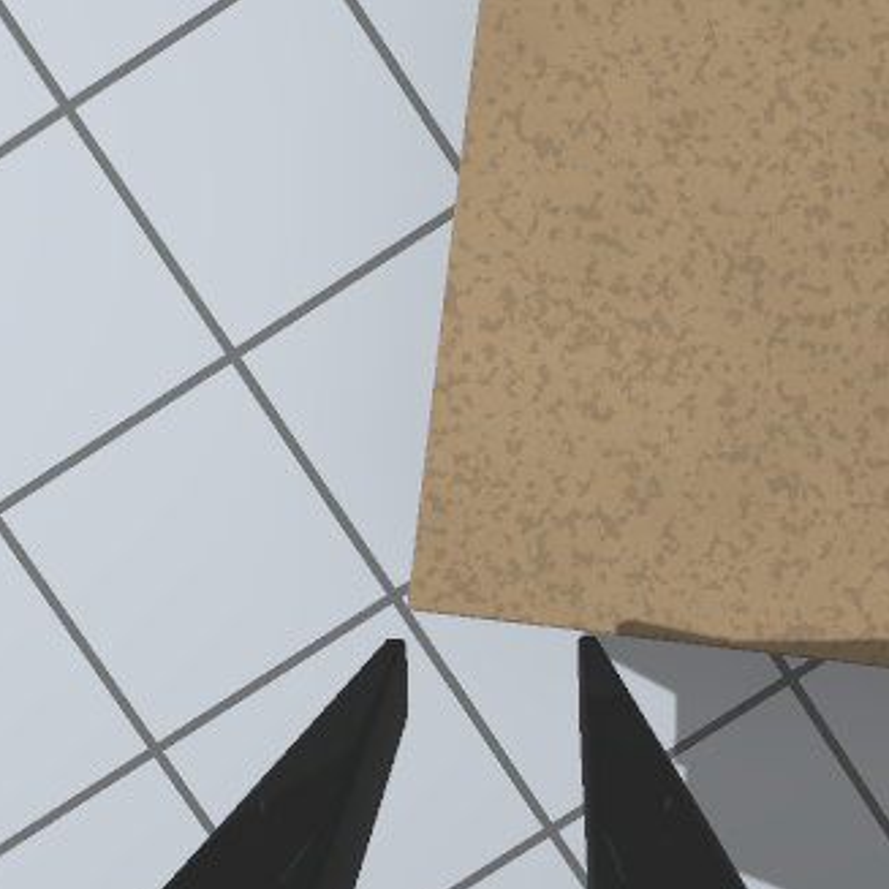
### Is the gripper's aim off the box at 841,273 by no more than 5cm? (Y/N)
N

### The box at 841,273: how far in front of the fingers, along the direction the hand points in centimeters?
1.4

